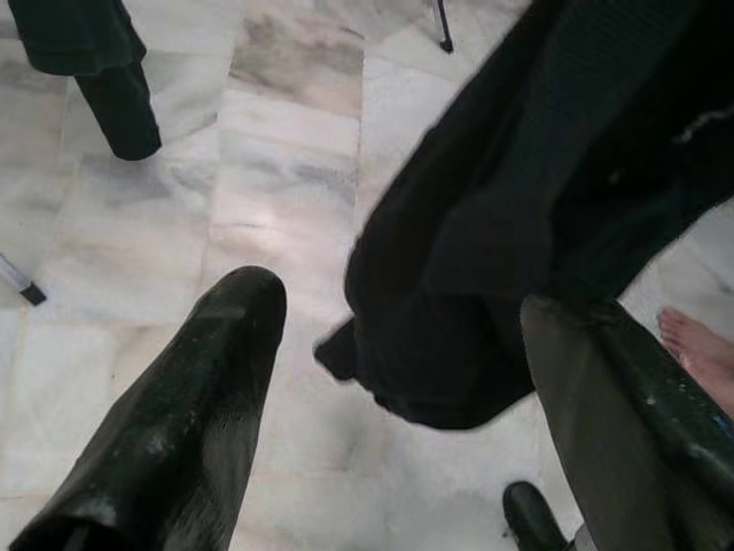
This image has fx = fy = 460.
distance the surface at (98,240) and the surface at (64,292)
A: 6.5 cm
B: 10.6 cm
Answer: B
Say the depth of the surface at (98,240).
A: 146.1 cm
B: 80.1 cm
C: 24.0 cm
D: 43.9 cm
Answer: B
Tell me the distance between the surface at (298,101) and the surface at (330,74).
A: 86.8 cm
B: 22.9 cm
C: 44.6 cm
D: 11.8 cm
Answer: D
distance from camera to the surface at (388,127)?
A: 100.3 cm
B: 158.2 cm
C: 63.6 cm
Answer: A
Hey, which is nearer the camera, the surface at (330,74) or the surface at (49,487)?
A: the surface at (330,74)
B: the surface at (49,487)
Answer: B
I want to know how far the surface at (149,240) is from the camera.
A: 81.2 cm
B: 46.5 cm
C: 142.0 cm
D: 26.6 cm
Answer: A
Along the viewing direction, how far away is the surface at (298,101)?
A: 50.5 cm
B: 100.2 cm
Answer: B
